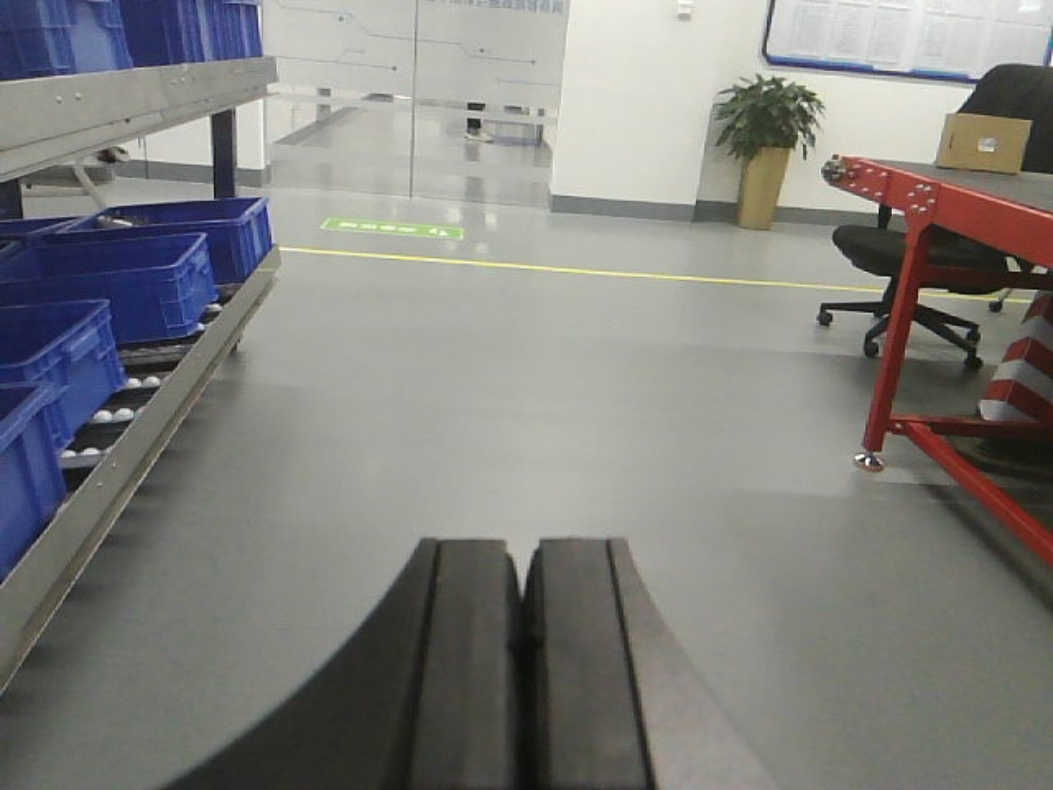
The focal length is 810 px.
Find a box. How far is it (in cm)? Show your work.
Position in the image: (974, 140)
Opposite edges: (941, 139), (1023, 146)
Size in the image = √((1023 − 941)² + (146 − 139)²) = 82 px
Physical size ≈ 22.7 cm
Distance from the camera = focal length × physical size ÷ size in the image = 810 × 22.7 ÷ 82 = 224.2 cm
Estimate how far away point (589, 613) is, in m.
0.100
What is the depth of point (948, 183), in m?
2.051
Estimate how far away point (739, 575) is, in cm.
172.5
